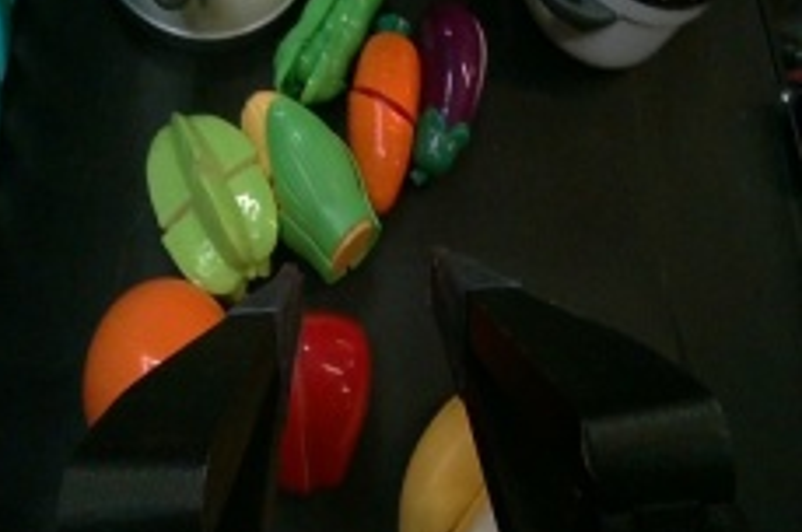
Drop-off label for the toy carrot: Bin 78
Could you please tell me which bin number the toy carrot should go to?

The toy carrot should go to bin 78.

I'm wondering how far the carrot @ (386, 89) is from the eggplant @ (450, 75). Report lengths in meters. Tell me briefly.

Around 0.036 m.

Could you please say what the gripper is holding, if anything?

The gripper is not holding anything, as the space between its fingertips is empty.

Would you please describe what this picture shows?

A dark two-fingered gripper is over a dark surface with colourful toy fruits and vegetables on it, and parts of pale containers show at the top edge.

how wide the carrot @ (386, 89) is? Report lengths in meters. Answer in a sentence.

My estimate is 0.032 m.

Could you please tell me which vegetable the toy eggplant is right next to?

The toy eggplant is right next to the toy carrot.

